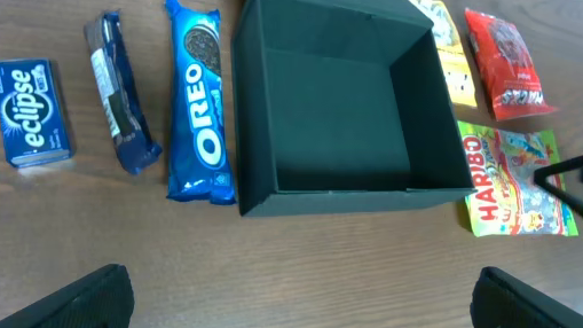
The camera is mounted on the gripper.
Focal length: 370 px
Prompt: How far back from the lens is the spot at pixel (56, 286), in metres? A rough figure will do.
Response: 0.26 m.

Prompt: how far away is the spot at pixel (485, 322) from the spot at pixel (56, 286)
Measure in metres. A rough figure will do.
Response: 0.28 m.

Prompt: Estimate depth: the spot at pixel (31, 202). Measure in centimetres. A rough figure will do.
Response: 27 cm.

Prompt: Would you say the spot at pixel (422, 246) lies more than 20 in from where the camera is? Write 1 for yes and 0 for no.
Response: 0

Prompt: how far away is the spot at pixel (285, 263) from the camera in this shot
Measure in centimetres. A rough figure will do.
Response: 33 cm.

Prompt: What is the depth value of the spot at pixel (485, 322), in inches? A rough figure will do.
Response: 4 in.

